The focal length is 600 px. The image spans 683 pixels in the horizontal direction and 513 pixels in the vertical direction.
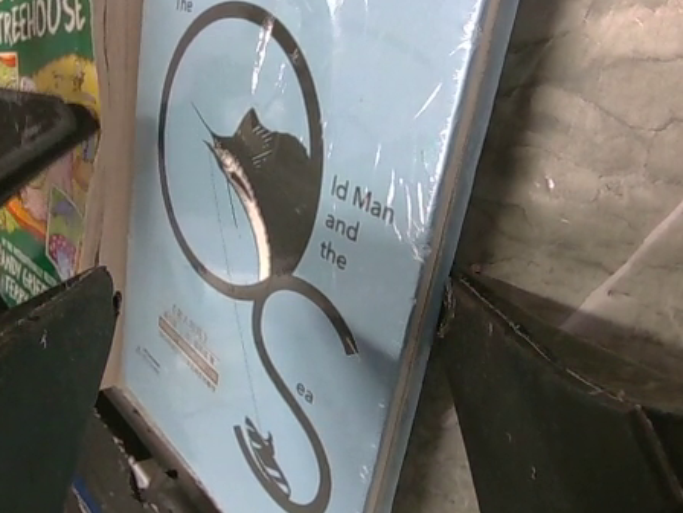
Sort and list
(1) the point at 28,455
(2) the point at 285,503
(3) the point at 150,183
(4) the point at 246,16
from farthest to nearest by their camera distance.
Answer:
(3) the point at 150,183, (2) the point at 285,503, (4) the point at 246,16, (1) the point at 28,455

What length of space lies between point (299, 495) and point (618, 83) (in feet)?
0.471

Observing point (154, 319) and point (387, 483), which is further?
point (154, 319)

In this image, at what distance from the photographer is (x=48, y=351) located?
10.8 cm

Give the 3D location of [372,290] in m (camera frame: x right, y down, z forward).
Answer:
(0.007, 0.008, 0.149)

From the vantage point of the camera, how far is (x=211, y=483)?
223 mm

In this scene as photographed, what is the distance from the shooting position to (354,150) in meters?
0.145

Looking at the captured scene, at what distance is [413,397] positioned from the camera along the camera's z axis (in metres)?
0.155

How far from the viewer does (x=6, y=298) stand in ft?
1.050

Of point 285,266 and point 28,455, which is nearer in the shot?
point 28,455

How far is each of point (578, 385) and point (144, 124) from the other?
0.586 ft

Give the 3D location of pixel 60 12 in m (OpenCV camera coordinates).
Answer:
(-0.110, -0.095, 0.218)

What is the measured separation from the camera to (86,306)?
0.414 ft

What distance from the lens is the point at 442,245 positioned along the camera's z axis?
0.137 metres

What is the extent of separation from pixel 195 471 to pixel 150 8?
0.563 feet

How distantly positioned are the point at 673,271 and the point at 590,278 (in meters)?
0.016

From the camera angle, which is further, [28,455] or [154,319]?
[154,319]

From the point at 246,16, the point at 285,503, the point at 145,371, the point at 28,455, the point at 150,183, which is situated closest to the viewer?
the point at 28,455

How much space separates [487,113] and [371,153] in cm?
2.8

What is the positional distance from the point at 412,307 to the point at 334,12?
73mm

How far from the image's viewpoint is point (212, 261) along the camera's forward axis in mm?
195

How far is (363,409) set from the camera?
6.30 inches

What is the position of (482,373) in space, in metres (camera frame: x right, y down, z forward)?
(0.027, 0.022, 0.119)
